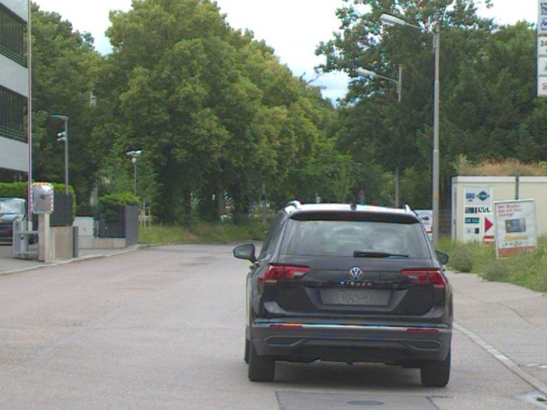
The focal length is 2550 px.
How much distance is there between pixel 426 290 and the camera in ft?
70.5

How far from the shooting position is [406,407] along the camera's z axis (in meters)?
20.1

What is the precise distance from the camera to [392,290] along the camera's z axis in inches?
850

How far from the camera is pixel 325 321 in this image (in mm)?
21591

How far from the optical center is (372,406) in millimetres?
20029

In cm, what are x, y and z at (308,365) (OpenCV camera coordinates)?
(30, 135, 2158)

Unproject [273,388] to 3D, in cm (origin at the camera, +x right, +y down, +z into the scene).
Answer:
(1, 155, 2155)

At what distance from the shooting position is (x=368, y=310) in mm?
21472

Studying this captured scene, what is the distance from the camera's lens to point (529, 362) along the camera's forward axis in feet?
85.8

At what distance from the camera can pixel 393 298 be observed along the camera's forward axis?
2170 centimetres

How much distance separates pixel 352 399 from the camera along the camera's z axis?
67.0ft
